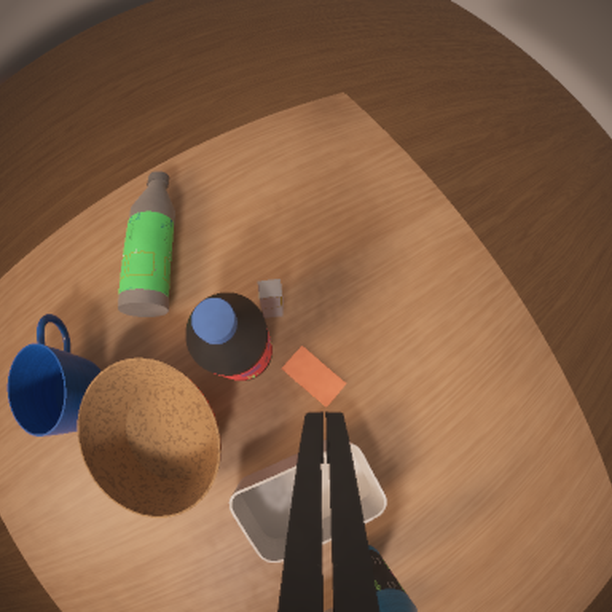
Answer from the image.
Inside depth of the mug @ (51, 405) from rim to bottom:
0.087 m
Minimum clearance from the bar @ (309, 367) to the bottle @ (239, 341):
0.015 m
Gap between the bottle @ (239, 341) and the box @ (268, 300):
0.011 m
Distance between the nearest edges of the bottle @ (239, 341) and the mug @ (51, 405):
0.142 m
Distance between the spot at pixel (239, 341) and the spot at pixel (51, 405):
0.300 m
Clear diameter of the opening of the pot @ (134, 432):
0.151 m
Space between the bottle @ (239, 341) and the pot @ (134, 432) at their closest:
0.019 m
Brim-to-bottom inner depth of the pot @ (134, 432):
0.069 m
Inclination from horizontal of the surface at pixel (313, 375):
0°
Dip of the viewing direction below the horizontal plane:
74°
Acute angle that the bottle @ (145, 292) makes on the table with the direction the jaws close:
85°
